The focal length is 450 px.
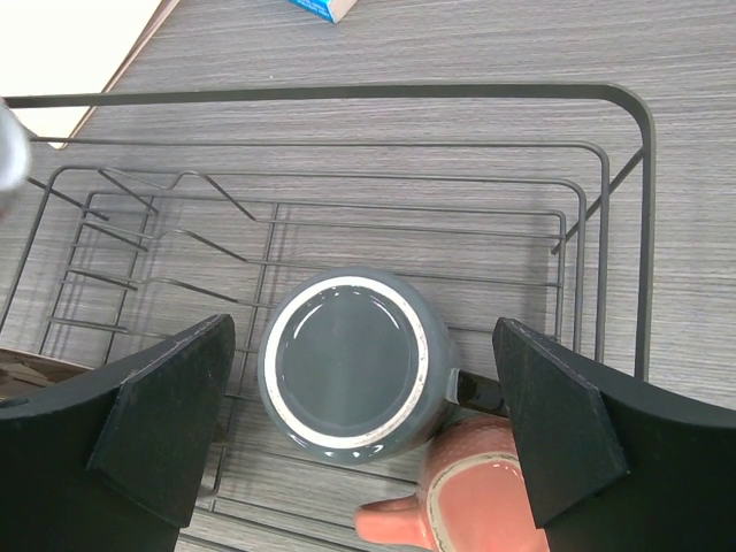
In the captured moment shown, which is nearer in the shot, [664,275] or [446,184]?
[664,275]

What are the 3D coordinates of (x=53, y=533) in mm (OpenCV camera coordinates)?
(-50, 40, 70)

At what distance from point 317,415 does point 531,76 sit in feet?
0.926

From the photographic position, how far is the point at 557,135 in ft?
1.010

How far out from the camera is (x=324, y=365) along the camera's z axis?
0.189 m

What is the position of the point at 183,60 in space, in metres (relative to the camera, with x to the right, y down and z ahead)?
(-0.171, -0.197, 0.409)

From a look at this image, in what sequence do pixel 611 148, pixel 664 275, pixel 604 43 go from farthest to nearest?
pixel 604 43 > pixel 611 148 > pixel 664 275

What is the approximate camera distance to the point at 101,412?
0.078 m

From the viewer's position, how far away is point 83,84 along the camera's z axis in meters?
0.424

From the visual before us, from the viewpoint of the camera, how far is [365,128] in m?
0.345

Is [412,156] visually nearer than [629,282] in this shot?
No

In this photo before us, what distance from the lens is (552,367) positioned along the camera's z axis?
0.103 m

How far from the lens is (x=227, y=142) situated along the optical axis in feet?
1.210

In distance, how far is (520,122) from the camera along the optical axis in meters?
0.317

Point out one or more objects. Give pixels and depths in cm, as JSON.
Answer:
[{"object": "upside-down dark grey mug", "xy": [351, 368], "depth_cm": 18.6}, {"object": "pinkish-brown mug", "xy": [489, 495], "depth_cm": 15.8}]

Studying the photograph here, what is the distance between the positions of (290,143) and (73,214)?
20.7 centimetres

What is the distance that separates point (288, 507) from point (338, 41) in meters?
0.355

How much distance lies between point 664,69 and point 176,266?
378 millimetres
